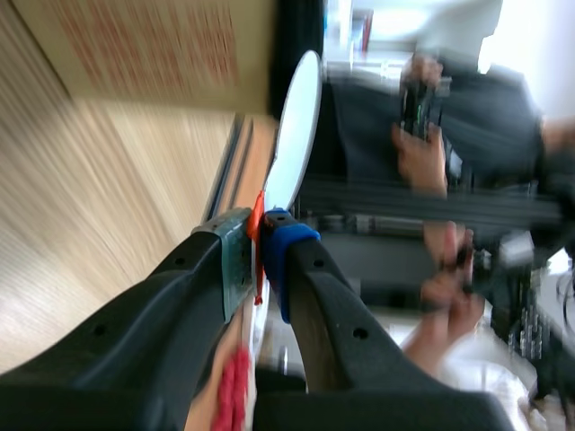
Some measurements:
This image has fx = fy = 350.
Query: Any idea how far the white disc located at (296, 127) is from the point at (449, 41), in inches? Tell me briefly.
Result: approx 106.7 inches
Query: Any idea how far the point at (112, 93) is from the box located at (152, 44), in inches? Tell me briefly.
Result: approx 1.5 inches
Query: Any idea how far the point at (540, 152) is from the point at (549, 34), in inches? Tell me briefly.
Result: approx 68.0 inches
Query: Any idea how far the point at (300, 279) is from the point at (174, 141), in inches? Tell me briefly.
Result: approx 9.1 inches
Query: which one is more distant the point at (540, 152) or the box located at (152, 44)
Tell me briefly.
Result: The point at (540, 152) lies farther out.
